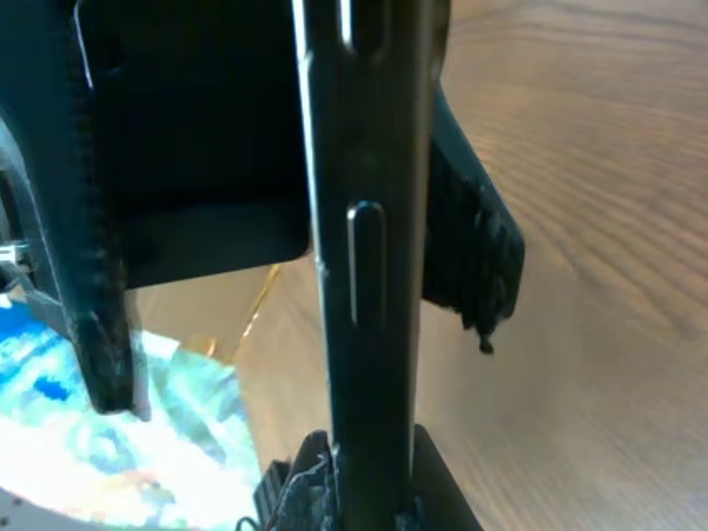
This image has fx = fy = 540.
From where this photo was taken, how far away is point x=516, y=373, in m? Answer: About 0.431 m
What's the camera's distance to point x=662, y=401, in m? Answer: About 0.326 m
Report the depth value at point x=470, y=69. Answer in m. Answer: About 0.669 m
distance from camera to point x=692, y=127, in m? Answer: About 0.376 m
If I'm looking through this camera, how far away is point x=680, y=10, in m? Answer: About 0.421 m
